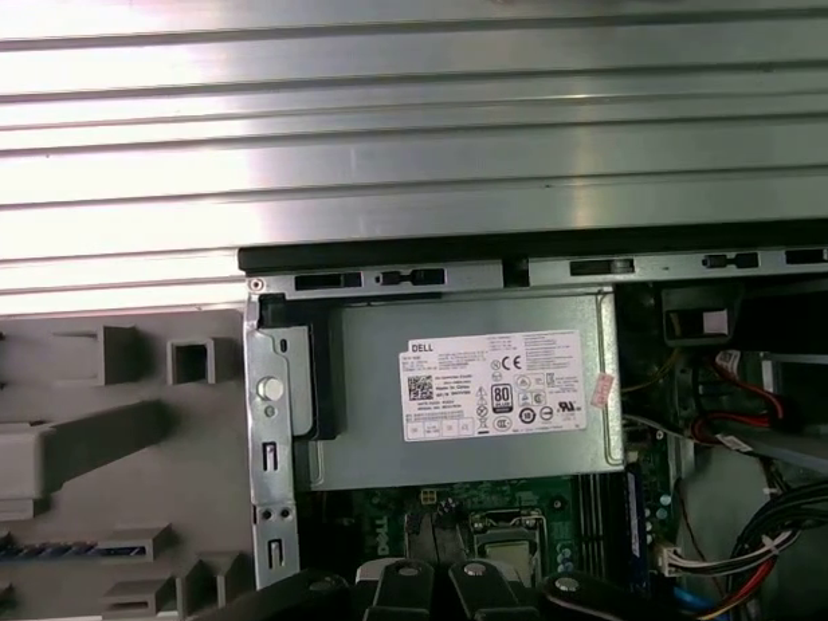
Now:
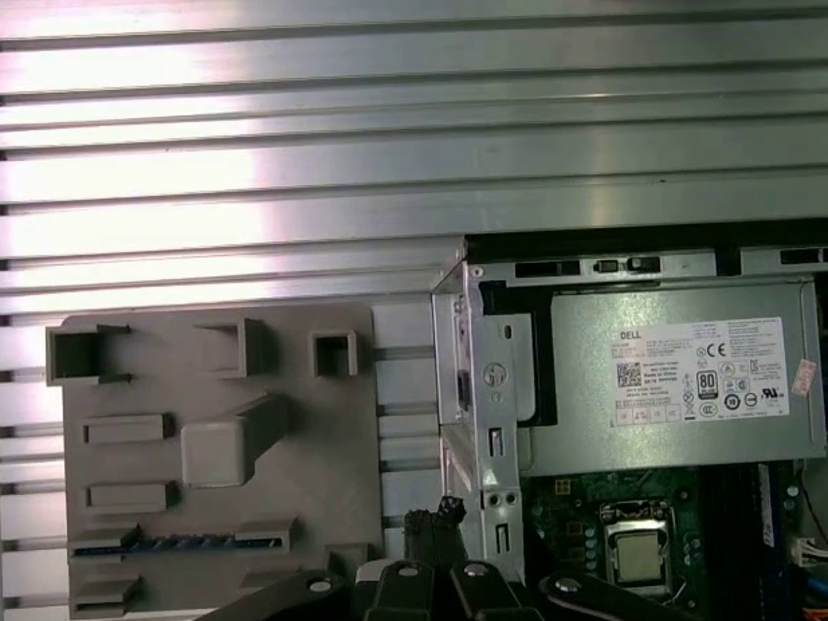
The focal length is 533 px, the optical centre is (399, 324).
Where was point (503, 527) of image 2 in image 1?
[277, 543]
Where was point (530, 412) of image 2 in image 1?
[307, 426]
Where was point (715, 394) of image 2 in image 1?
[510, 408]
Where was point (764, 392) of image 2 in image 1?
[560, 405]
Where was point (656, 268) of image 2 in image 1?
[441, 280]
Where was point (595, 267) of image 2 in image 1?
[377, 279]
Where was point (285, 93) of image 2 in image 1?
[162, 99]
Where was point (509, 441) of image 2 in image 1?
[284, 456]
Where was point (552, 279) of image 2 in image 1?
[332, 292]
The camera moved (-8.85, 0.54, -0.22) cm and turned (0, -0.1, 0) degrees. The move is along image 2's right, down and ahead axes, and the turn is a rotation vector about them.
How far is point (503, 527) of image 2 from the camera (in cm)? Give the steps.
In image 1: (277, 543)
Lens distortion: small
With the camera's turn undone = (277, 543) rotated by (0, 0.1, 0) degrees = (278, 543)
Disparity in x = 278 - 503 = -225 px
Pixels from centre = 278 - 399 = -121 px
Depth = (focal length * move right - pixels from centre * move ahead) / disparity = (533 * (-8.85) - (-121) * (-0.22)) / (-225) = (-4717.05 - 26.62) / (-225) = -4743.67 / (-225) = 21.1 cm
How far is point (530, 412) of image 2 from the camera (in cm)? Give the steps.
In image 1: (307, 426)
Lens distortion: small
With the camera's turn undone = (307, 426) rotated by (0, 0.1, 0) degrees = (308, 426)
Disparity in x = 308 - 530 = -222 px
Pixels from centre = 308 - 399 = -91 px
Depth = (focal length * move right - pixels from centre * move ahead) / disparity = (533 * (-8.85) - (-91) * (-0.22)) / (-222) = (-4717.05 - 20.02) / (-222) = -4737.07 / (-222) = 21.3 cm
